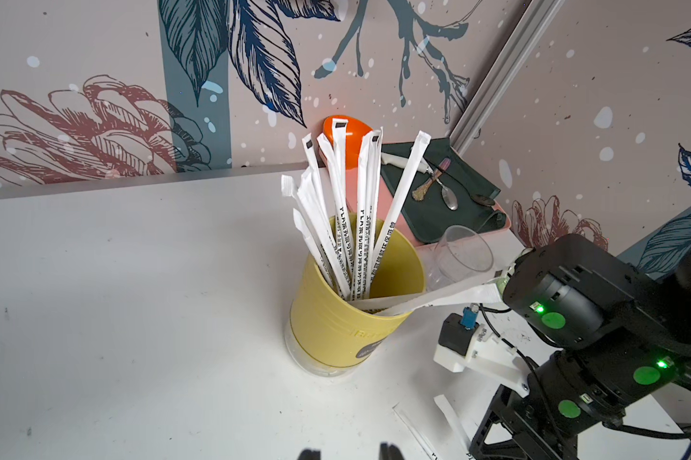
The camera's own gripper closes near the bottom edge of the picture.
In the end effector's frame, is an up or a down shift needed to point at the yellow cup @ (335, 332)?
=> down
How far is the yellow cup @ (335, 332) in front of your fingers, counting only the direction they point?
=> 7.2 in
